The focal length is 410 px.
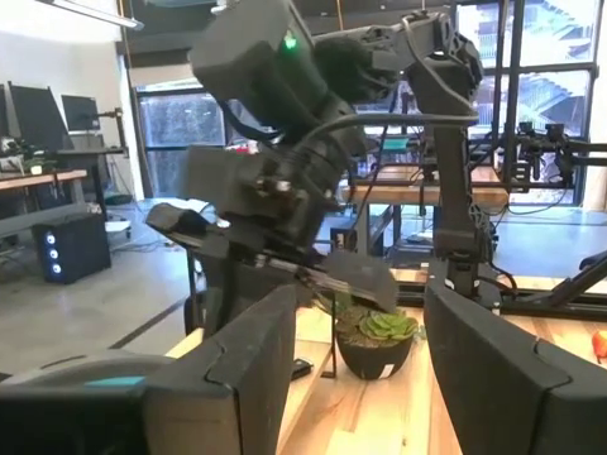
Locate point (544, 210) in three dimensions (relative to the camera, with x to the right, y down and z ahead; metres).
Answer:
(2.534, -0.179, 4.130)

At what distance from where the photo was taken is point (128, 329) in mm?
2488

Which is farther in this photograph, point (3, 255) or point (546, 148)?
point (3, 255)

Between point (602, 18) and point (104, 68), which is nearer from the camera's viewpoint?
point (602, 18)

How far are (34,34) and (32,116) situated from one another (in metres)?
1.185

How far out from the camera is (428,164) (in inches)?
76.54

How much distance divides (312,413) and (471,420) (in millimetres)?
420

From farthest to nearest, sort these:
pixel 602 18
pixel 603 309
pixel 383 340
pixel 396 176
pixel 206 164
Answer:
pixel 602 18 > pixel 396 176 > pixel 603 309 > pixel 383 340 > pixel 206 164

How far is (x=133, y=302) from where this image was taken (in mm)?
2856

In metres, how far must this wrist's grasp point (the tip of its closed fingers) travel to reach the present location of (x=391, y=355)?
0.413

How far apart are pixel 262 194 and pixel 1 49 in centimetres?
488.8

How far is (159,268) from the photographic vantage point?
11.406 ft

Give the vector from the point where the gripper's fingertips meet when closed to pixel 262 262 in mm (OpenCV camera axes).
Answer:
(-42, 2, 149)

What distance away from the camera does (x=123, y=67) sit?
5046 millimetres

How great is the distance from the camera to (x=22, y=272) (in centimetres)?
356.2

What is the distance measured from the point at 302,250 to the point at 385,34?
0.190 metres

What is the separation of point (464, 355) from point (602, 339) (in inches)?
23.09

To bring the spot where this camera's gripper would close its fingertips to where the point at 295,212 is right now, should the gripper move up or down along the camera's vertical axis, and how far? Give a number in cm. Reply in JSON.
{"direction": "up", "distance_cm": 2.9}

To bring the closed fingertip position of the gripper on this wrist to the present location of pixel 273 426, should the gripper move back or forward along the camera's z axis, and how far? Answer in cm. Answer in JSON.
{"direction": "back", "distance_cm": 2.8}

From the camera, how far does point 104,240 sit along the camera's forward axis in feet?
11.536

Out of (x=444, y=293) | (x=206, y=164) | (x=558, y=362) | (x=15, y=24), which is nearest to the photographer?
(x=558, y=362)

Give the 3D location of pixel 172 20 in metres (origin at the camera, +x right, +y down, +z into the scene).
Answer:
(-1.484, -2.359, 4.773)

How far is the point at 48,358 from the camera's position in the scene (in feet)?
7.287

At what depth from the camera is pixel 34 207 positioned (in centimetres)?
339.0

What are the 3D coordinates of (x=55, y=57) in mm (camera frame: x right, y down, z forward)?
(-2533, -1739, 4344)

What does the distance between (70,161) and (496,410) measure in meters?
4.183
